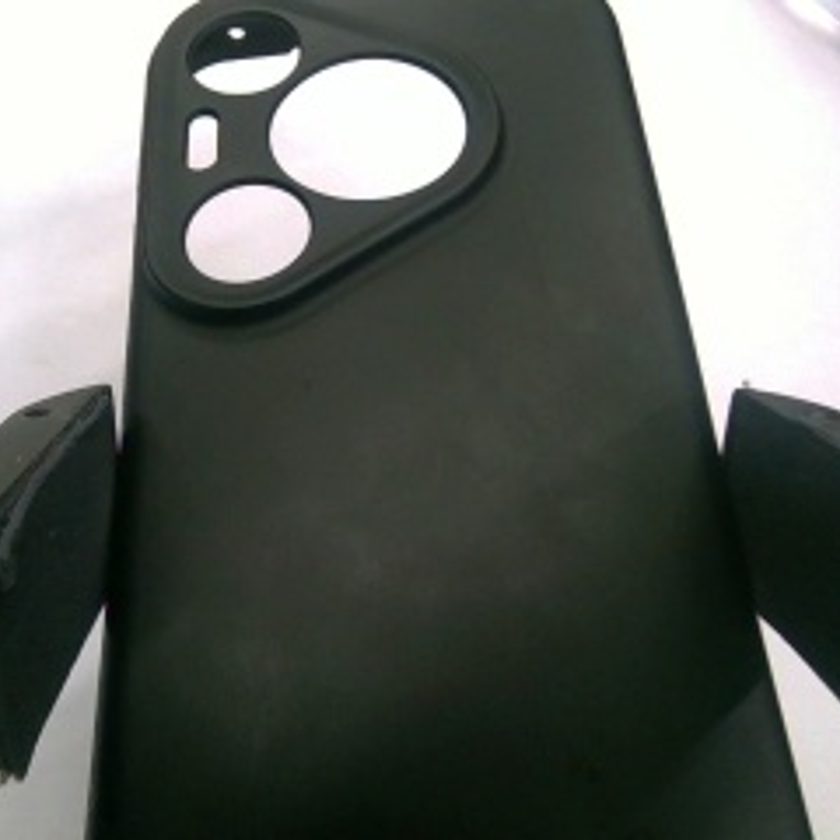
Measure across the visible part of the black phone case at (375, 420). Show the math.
Real span ≈ 7.3 cm
Edges: (127, 420), (708, 420)
Span in the image = 708 - 127 = 581 px
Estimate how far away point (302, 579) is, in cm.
8.8
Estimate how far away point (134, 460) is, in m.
0.096
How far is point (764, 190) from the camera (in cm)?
25.7
